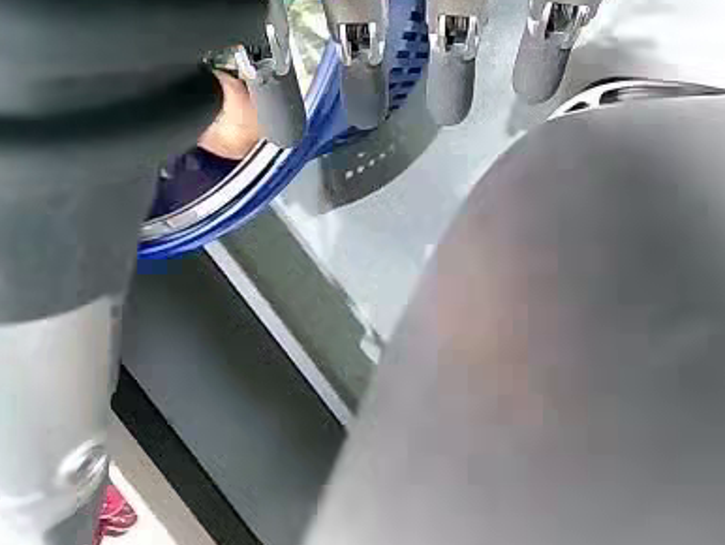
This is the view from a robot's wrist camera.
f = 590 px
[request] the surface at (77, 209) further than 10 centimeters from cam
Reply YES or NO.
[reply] NO.
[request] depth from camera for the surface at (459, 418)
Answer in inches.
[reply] The depth is 5.0 inches.
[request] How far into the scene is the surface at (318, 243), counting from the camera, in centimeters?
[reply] The camera is 77.5 centimeters from the surface at (318, 243).
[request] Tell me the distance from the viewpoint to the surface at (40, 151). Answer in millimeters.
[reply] 74 millimeters.
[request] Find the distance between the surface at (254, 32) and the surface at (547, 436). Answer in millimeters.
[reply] It comes to 84 millimeters.
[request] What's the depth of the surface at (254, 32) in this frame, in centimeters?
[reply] Its depth is about 6.9 centimeters.
